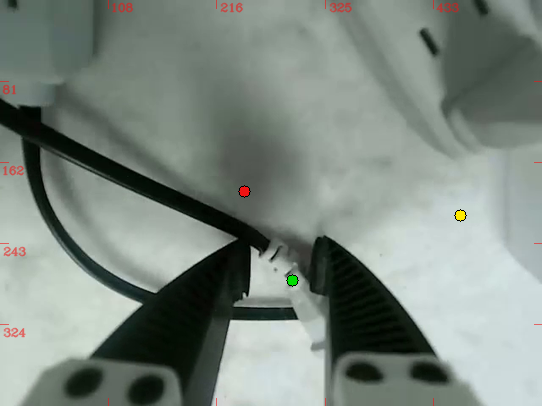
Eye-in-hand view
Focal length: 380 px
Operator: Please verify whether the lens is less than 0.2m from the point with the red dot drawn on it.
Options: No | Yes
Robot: Yes
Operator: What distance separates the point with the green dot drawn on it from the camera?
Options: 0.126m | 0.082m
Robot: 0.126m
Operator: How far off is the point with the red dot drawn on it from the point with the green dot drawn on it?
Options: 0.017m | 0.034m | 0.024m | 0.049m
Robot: 0.034m
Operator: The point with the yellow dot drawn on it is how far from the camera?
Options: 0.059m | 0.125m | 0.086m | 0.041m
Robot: 0.125m
